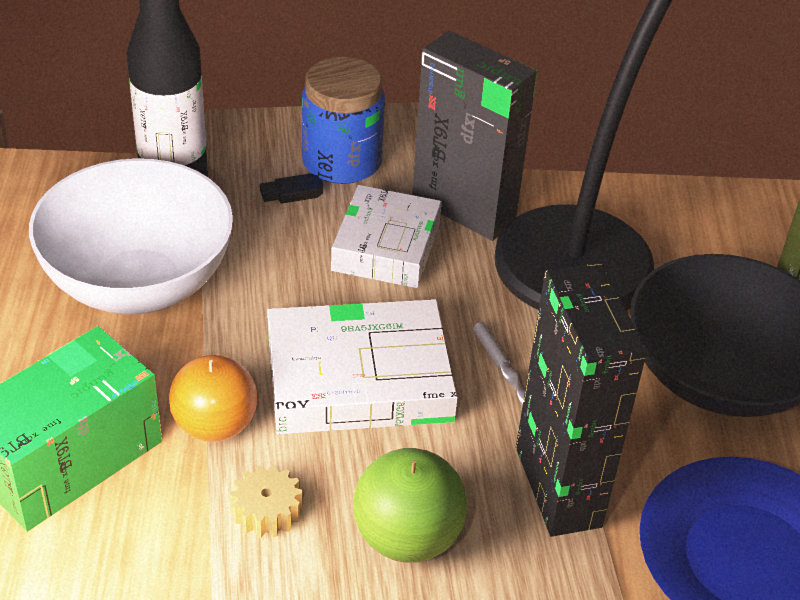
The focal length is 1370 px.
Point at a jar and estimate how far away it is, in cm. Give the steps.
Position in the image: (343, 120)
Opposite edges: (343, 57), (343, 183)
Size in the image = 183 - 57 = 126 px
Actual size: about 11.1 cm
Depth = focal length * actual size / size in the image = 1370 * 11.1 / 126 = 120.7 cm
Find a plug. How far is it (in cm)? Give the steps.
Position in the image: (292, 188)
Opposite edges: (261, 193), (321, 184)
Size in the image = sqrt((321 - 261)^2 + (193 - 184)^2) = 61 px
Actual size: about 5.3 cm
Depth = focal length * actual size / size in the image = 1370 * 5.3 / 61 = 119.0 cm
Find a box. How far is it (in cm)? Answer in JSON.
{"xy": [578, 397], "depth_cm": 86.2}
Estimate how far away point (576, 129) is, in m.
2.633
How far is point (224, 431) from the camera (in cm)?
98.2
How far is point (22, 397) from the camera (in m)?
0.936
